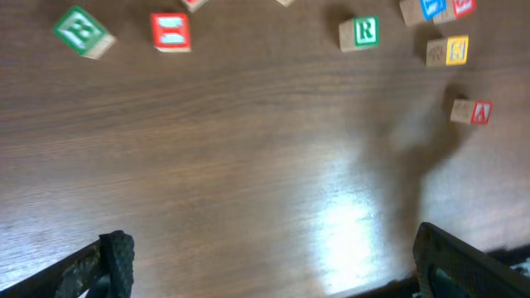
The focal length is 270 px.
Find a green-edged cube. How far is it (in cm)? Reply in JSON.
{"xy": [78, 29], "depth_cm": 22.8}
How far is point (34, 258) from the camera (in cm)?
29.1
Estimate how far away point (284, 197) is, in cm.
34.6
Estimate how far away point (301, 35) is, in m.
0.30
